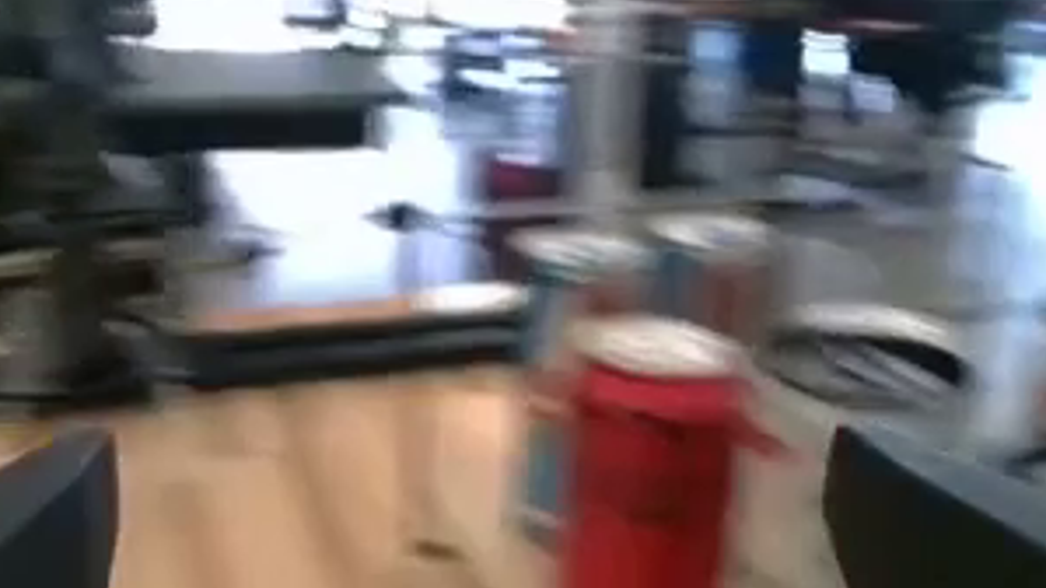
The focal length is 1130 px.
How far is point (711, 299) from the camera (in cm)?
49.5
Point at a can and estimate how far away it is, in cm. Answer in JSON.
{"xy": [655, 418], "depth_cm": 37.7}
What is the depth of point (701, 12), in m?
4.46
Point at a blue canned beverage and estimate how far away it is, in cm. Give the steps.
Position in the image: (711, 281)
Edge pixels: (655, 281), (771, 281)
Span in the image = 771 − 655 = 116 px
Actual span ≈ 5.1 cm
Distance from the camera = focal length × actual span ÷ span in the image = 1130 × 5.1 ÷ 116 = 49.7 cm
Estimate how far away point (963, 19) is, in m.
4.24
